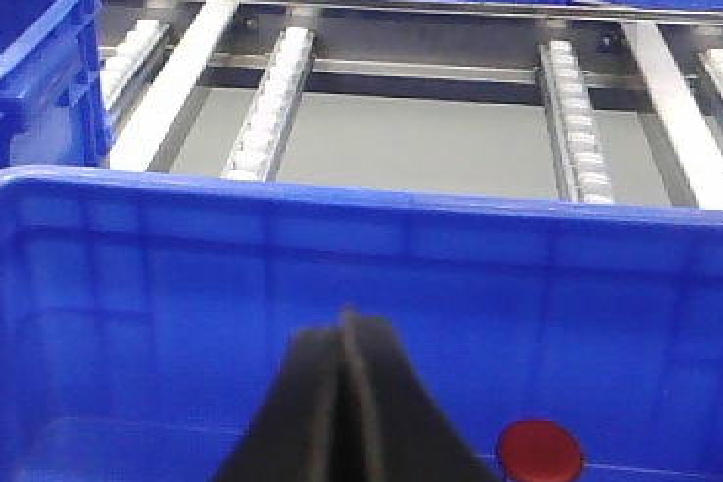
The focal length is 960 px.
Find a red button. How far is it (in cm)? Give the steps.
Position in the image: (539, 453)
Edge pixels: (496, 455), (582, 455)
Span in pixels = 582 - 496 = 86 px
Physical span ~ 3.9 cm
Distance from the camera = focal length * physical span / span in pixels = 960 * 3.9 / 86 = 43.5 cm
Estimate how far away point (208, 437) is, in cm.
54.4
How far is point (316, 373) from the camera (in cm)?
9.8
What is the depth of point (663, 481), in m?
0.521
